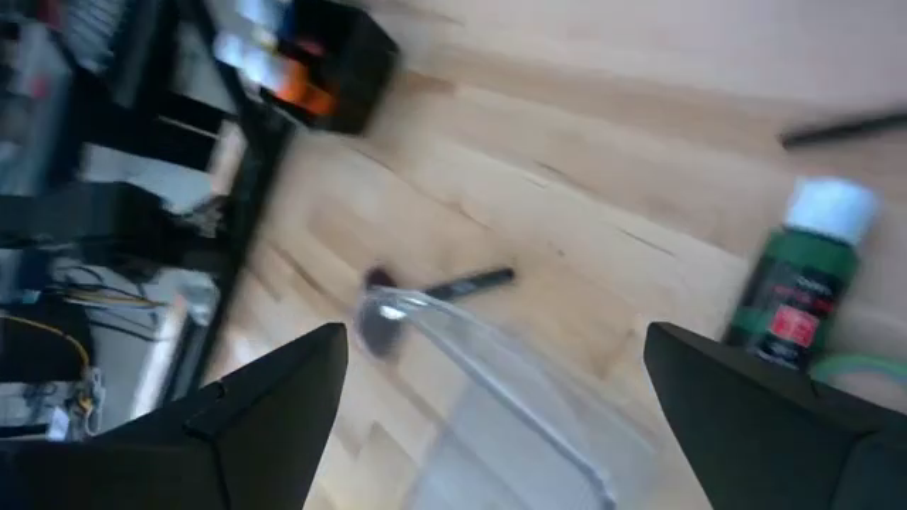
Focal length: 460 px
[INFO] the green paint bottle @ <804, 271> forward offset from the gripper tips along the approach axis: 71mm.
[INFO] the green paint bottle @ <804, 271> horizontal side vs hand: Right.
